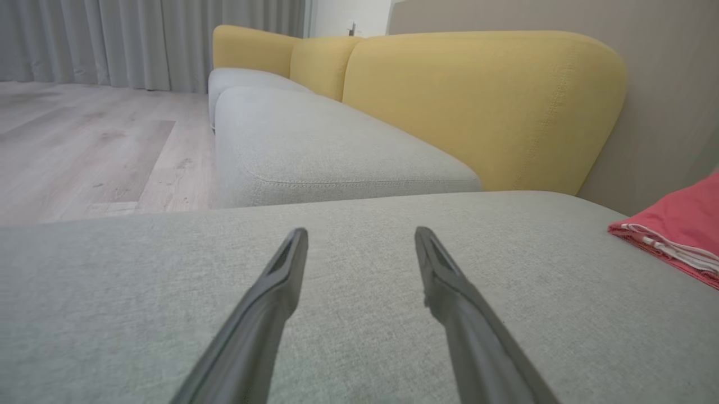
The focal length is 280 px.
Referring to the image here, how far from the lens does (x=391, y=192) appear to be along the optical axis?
0.520m

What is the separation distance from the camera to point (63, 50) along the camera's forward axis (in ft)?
7.486

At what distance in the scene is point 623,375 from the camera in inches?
5.64

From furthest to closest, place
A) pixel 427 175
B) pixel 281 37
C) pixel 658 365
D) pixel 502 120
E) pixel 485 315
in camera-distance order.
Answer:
1. pixel 281 37
2. pixel 502 120
3. pixel 427 175
4. pixel 658 365
5. pixel 485 315

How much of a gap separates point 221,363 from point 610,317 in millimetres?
244

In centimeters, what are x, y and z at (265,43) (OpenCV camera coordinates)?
(-76.9, -140.8, 221.9)

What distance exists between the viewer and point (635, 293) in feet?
0.714

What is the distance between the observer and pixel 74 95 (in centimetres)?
202.3

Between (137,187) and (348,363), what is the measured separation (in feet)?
3.838

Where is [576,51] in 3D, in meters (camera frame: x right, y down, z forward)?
(0.448, -0.338, 0.544)

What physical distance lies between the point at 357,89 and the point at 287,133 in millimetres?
866

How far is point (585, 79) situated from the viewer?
55.3cm

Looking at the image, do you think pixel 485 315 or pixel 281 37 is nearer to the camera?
pixel 485 315

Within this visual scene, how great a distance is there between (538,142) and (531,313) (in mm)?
574

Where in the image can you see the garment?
(679, 235)

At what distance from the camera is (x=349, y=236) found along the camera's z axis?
9.08 inches

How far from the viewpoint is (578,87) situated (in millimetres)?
556

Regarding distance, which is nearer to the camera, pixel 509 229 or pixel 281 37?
pixel 509 229
